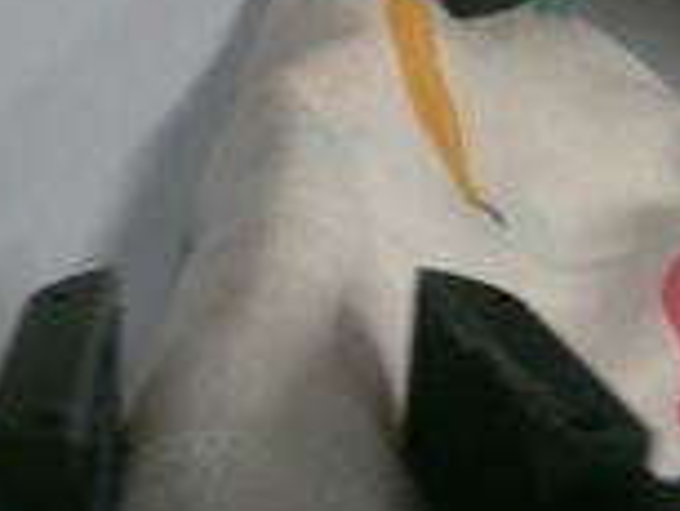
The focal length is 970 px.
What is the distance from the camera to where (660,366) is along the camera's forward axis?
153 millimetres

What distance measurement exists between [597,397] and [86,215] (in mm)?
80

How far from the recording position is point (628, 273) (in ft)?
0.560

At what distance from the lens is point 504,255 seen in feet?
0.501

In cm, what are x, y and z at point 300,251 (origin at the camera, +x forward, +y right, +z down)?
(9.9, -0.4, 0.0)

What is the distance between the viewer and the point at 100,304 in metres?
0.087

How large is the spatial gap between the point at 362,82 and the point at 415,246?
0.097ft

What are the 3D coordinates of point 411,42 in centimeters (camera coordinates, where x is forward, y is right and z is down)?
(15.6, 1.0, -3.3)

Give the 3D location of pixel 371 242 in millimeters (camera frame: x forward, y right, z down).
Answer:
(114, 3, -1)

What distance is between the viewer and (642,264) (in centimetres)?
17.3

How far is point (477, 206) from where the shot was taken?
15.3 cm

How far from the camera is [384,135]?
139 mm

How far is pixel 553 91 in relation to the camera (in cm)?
19.1

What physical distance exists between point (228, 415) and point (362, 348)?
0.74 inches

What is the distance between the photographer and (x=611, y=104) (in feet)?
0.647

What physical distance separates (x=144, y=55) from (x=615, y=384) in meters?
0.088

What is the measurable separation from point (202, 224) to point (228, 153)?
21 mm
